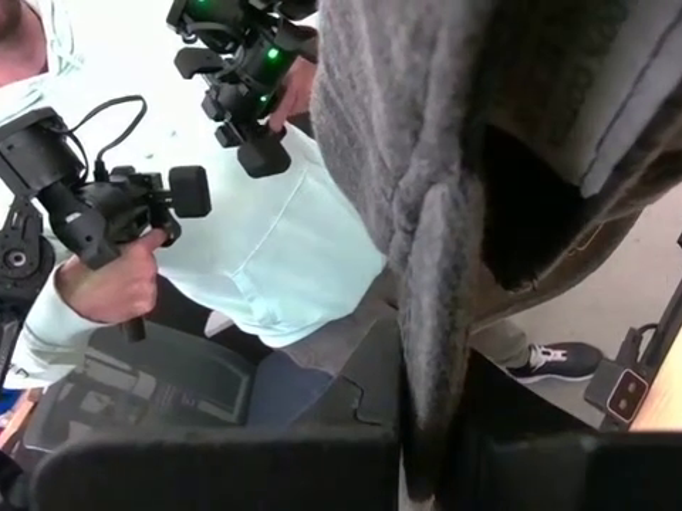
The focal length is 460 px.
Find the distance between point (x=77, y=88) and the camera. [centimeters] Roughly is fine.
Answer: 70 centimeters.
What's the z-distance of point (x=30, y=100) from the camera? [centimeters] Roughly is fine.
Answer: 69 centimeters.
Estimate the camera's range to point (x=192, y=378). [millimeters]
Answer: 1612 millimeters.
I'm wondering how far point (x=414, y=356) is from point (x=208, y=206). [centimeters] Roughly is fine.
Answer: 54 centimeters.
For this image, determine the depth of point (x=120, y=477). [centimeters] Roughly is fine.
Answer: 3 centimeters.
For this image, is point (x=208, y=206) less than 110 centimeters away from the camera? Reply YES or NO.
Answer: YES.
